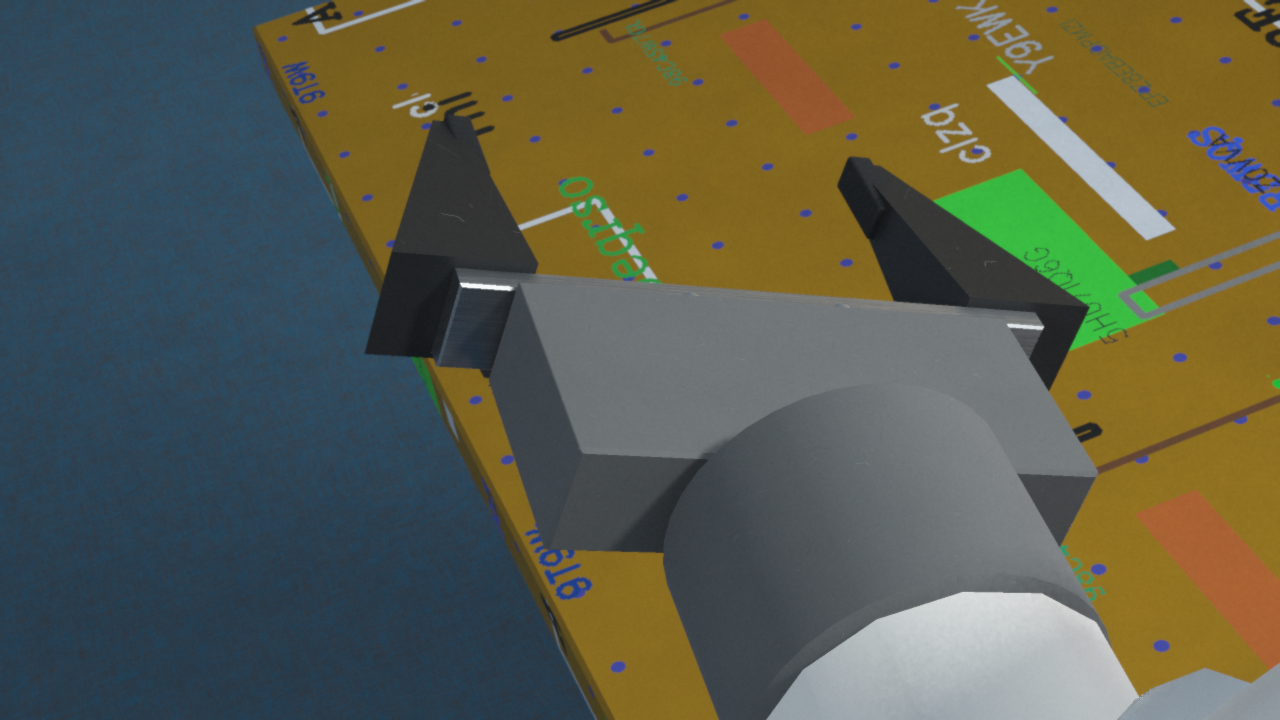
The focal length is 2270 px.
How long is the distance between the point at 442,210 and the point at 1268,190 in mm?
592

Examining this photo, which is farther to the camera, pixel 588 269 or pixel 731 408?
pixel 588 269

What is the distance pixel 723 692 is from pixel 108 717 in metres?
1.714

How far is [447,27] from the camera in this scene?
1178mm

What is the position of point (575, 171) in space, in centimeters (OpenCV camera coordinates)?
(-3.0, -8.8, 105.7)

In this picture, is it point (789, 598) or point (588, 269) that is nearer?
point (789, 598)

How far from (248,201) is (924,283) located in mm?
2184

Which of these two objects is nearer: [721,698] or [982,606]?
[982,606]

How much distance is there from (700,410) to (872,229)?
116mm

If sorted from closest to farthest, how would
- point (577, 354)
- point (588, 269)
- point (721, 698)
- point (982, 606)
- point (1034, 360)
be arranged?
point (982, 606), point (721, 698), point (577, 354), point (1034, 360), point (588, 269)

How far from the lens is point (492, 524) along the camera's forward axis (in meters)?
2.127

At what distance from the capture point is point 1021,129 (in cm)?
102.6

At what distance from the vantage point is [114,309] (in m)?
2.494

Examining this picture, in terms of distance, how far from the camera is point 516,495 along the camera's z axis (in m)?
0.890

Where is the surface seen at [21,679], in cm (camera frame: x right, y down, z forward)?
(-56.4, 29.2, 206.8)

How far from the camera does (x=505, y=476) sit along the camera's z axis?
90.0 centimetres

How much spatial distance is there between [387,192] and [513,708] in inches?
37.49

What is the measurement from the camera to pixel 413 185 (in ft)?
1.525

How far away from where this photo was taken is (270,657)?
2.038 m

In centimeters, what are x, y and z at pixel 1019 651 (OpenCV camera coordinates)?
(6.0, 4.6, 36.0)

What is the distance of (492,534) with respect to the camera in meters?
2.116

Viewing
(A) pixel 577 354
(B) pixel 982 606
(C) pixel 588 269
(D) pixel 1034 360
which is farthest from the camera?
(C) pixel 588 269
